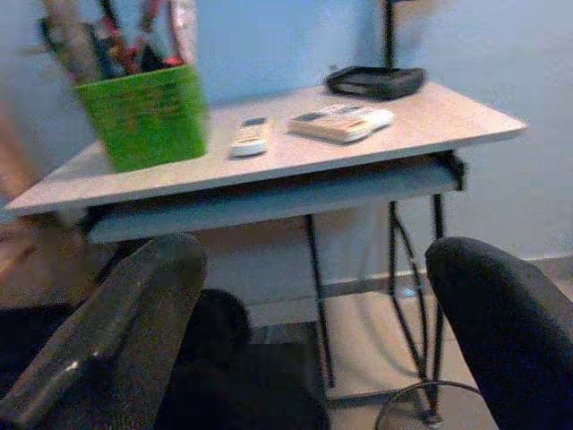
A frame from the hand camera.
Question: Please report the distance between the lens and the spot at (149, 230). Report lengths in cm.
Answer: 48.6 cm

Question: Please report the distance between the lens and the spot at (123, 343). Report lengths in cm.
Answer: 6.0 cm

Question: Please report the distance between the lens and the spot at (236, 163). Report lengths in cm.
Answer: 47.1 cm

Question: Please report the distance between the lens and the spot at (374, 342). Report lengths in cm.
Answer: 94.8 cm

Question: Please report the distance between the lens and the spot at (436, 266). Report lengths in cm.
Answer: 9.9 cm

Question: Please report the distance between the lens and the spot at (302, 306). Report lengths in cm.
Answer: 75.8 cm

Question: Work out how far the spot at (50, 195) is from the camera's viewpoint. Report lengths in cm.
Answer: 47.3 cm

